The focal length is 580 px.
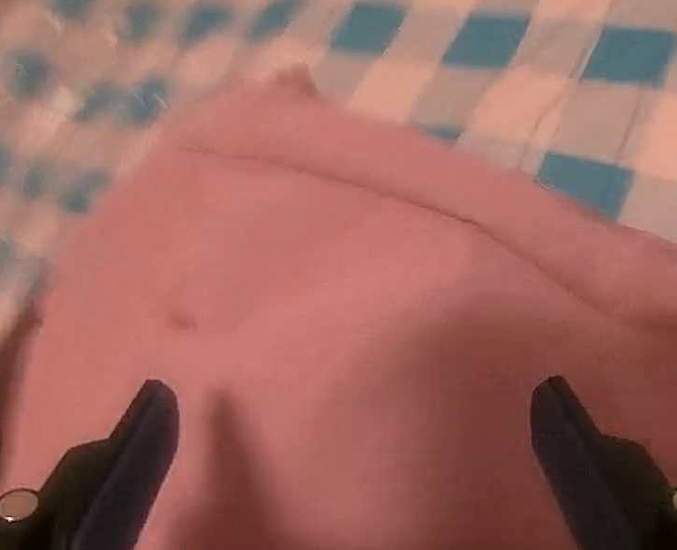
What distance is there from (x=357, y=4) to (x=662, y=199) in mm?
313

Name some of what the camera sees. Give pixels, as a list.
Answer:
- pink garment [445,289]

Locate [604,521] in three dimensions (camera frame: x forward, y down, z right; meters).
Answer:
(0.077, 0.039, 0.041)

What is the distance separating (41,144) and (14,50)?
5.39 inches

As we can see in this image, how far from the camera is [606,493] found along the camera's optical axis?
0.078 m

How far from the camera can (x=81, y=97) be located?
580 mm

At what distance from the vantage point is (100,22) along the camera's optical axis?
23.44 inches

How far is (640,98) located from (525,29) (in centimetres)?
10.5

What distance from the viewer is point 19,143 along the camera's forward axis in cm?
57.8

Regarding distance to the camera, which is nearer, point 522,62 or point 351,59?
point 522,62

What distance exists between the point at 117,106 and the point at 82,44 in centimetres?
11.7

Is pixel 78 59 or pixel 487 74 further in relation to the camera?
pixel 78 59

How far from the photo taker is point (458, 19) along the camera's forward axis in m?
0.390

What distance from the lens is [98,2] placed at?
59.6 cm

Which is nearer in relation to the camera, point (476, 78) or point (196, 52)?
point (476, 78)

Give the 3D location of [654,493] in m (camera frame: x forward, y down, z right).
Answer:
(0.075, 0.034, 0.048)

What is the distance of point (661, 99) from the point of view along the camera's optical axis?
278 millimetres

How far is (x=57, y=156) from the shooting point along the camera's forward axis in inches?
22.12
